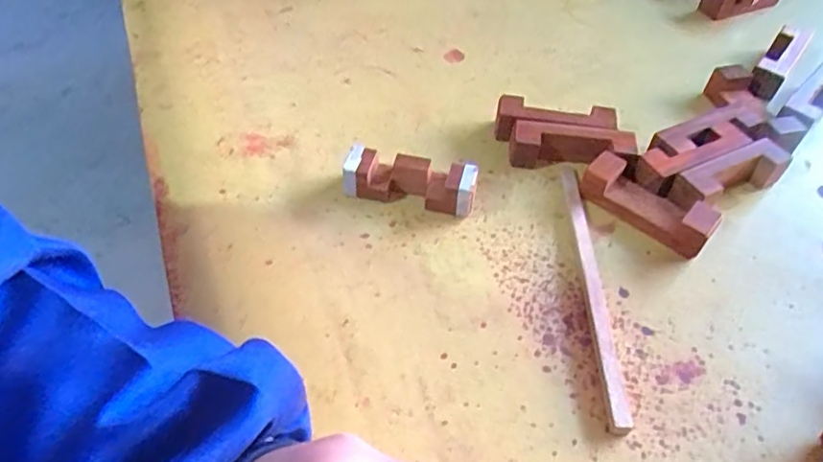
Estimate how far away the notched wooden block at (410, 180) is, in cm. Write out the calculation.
Edges: (342, 170), (475, 191)
Physical size ≈ 8.1 cm
Size in pixels = sqrt((475 - 342)^2 + (191 - 170)^2) = 135 px
Focal length ≈ 590 px
Depth = focal length * physical size / size in pixels = 590 * 8.1 / 135 = 35.4 cm
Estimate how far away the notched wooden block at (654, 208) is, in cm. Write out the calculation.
Edges: (586, 166), (708, 238)
Physical size ≈ 8.4 cm
Size in pixels = sqrt((708 - 586)^2 + (238 - 166)^2) = 142 px
Depth = focal length * physical size / size in pixels = 590 * 8.4 / 142 = 34.9 cm
